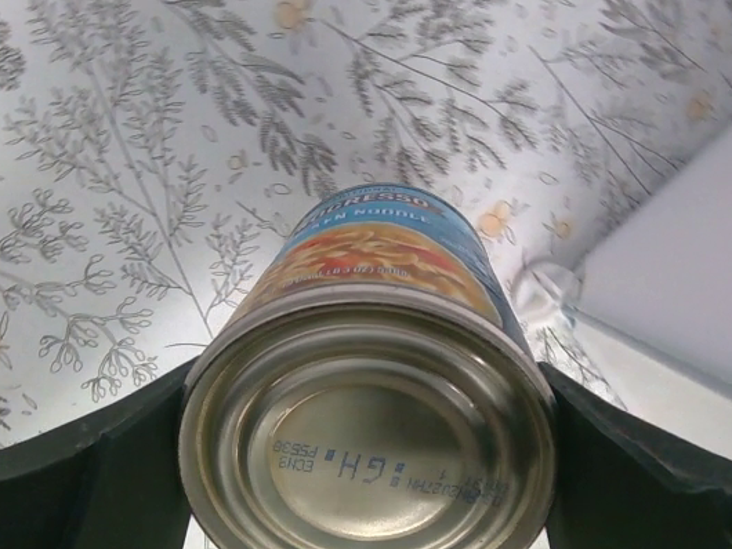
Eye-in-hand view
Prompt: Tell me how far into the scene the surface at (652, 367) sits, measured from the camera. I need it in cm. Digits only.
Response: 21.8

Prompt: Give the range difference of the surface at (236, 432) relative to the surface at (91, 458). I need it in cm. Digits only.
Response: 2.6

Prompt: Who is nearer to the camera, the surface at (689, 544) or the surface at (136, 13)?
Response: surface at (689, 544)

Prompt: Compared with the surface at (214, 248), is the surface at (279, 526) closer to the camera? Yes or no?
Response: yes

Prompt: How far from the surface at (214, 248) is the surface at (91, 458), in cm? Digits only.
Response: 17.9

